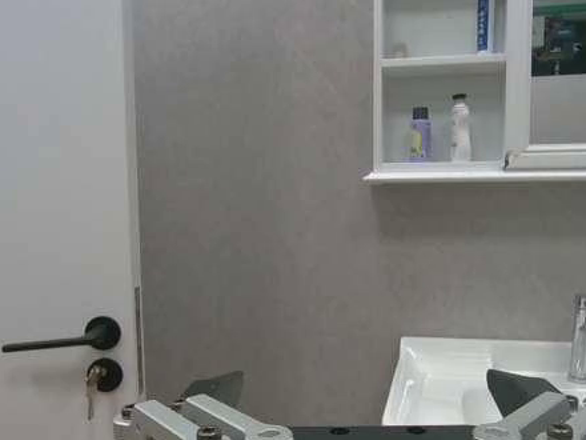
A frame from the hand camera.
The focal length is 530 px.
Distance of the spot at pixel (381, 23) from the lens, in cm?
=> 113.9 cm
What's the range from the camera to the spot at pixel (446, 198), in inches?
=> 47.2 in
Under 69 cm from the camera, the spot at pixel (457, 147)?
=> nope
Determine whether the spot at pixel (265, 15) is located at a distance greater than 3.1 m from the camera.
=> nope
